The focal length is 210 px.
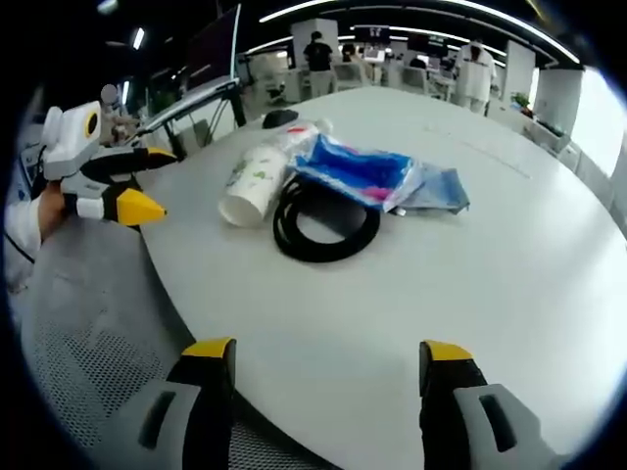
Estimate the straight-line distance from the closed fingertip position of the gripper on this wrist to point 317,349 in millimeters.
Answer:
27

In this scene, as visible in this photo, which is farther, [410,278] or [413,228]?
[413,228]

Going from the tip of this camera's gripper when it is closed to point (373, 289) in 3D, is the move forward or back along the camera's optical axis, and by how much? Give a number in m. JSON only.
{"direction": "forward", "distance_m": 0.036}

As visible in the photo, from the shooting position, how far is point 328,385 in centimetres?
11.9

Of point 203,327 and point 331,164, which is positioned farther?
point 331,164

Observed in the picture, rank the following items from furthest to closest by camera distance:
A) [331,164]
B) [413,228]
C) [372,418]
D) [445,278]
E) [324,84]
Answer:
1. [324,84]
2. [331,164]
3. [413,228]
4. [445,278]
5. [372,418]

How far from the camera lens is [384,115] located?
0.459m

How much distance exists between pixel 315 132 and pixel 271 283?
9.21 inches

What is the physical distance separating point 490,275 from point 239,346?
0.238m

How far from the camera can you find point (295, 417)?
10.5 cm

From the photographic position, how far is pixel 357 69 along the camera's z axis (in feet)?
6.005

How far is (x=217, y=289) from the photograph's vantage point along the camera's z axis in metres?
0.175

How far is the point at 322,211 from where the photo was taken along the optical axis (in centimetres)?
22.6

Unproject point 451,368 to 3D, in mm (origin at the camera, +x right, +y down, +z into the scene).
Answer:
(58, 57, 69)

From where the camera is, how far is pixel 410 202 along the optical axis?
21.3 centimetres

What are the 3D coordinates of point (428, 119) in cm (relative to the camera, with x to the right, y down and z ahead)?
(29.2, -34.6, 44.5)

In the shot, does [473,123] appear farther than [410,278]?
Yes

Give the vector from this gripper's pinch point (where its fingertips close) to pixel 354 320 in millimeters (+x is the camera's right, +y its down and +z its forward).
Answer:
(12, 2, 21)

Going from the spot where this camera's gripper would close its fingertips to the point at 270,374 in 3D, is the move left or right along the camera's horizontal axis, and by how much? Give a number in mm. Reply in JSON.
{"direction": "left", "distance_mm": 49}

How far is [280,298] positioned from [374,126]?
40.8 centimetres

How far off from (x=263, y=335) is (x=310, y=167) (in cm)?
17.5

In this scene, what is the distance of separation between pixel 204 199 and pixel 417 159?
0.343 metres

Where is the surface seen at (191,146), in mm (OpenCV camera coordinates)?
(-1095, -818, 1326)

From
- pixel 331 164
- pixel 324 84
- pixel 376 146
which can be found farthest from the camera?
pixel 324 84

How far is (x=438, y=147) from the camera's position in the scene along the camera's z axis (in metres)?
0.327

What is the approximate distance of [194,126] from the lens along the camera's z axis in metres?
1.294
